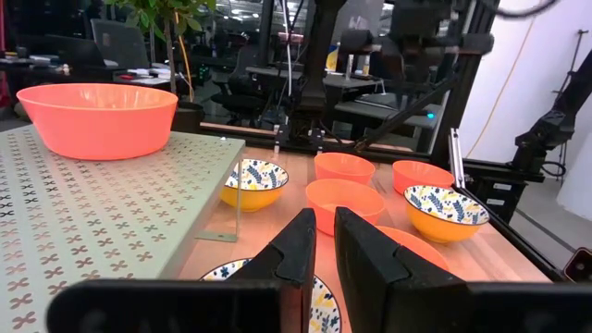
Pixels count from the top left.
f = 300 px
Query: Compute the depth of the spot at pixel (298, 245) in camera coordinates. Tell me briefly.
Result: Estimated at 7.4 cm.
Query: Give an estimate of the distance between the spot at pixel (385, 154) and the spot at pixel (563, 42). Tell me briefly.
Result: Straight line: 255.4 cm.
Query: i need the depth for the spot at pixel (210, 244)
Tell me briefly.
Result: It's 38.2 cm away.
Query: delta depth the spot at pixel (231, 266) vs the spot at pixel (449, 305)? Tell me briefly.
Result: By about 22.5 cm.
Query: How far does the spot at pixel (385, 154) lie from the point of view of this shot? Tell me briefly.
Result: Approximately 77.8 cm.
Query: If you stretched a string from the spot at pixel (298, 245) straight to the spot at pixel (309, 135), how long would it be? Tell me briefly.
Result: Approximately 69.6 cm.
